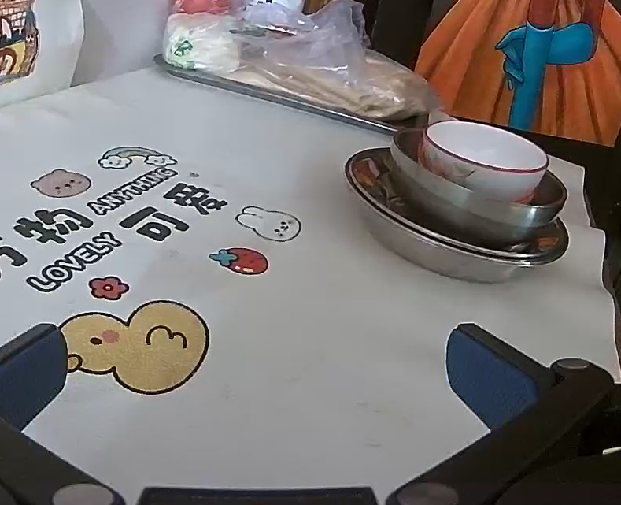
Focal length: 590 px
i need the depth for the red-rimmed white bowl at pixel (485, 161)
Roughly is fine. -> 37cm.
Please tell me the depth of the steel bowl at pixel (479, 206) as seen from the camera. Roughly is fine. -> 35cm.
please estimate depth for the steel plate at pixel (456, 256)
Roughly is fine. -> 35cm.
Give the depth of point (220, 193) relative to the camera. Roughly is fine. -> 39cm.
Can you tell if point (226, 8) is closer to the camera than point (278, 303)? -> No.
